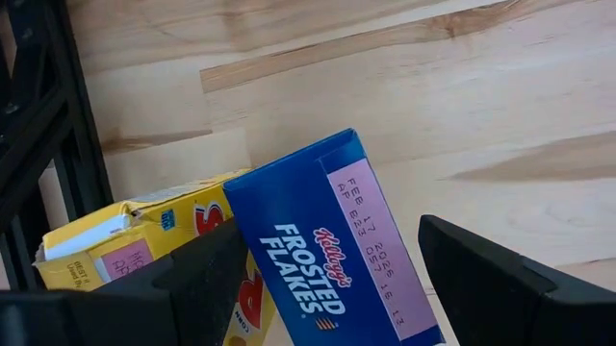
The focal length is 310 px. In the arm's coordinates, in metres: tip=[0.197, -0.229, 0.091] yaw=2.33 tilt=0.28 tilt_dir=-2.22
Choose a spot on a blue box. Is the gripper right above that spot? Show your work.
Blue box: at (333, 240)
Going straight down, the gripper lands at: (338, 229)
Error right in the image: about -0.003 m
Error up in the image: about 0.000 m
Image right, in the arm's axes = (cos(yaw), sin(yaw)) = (cos(2.33), sin(2.33)) = (-0.688, 0.725)
Image up, in the arm's axes = (-sin(yaw), cos(yaw)) = (-0.725, -0.688)
Move = error right * image right + error up * image up = -0.003 * (-0.688, 0.725) + 0.000 * (-0.725, -0.688) = (0.002, -0.002) m
Target = tip + move = (0.197, -0.229) + (0.002, -0.002) = (0.199, -0.231) m
Length of the move = sqrt(0.002^2 + (-0.002)^2) = 0.003 m
Lined up (within 0.02 m)? 0.003 < 0.02, so yes
